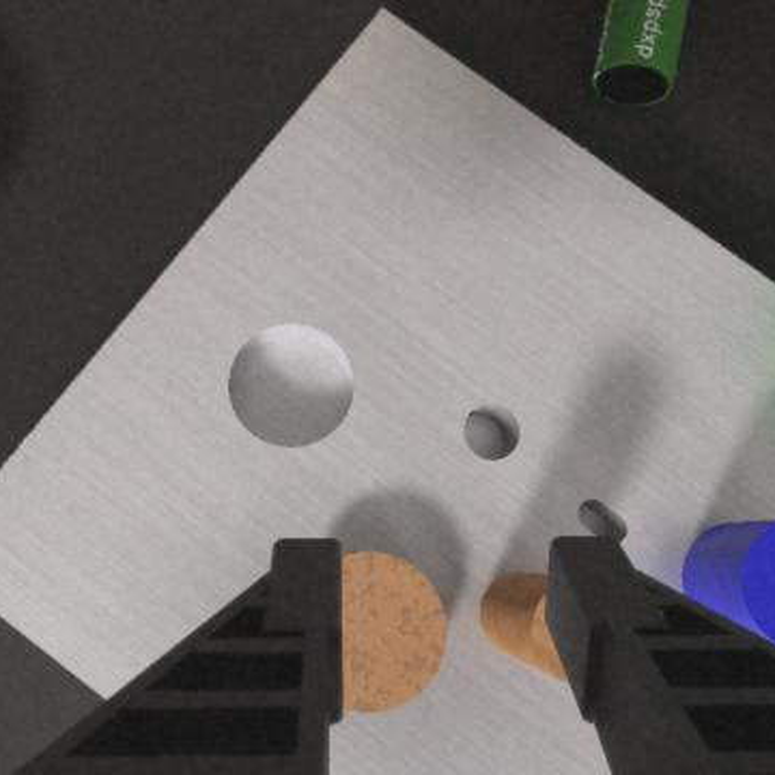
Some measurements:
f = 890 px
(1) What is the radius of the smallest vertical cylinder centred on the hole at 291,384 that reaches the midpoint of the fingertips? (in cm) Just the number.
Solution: 4.6
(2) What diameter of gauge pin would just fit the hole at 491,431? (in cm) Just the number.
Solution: 1.3
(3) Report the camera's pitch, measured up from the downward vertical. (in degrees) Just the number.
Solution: 12
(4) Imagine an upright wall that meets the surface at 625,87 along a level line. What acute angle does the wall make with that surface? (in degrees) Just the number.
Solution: 0
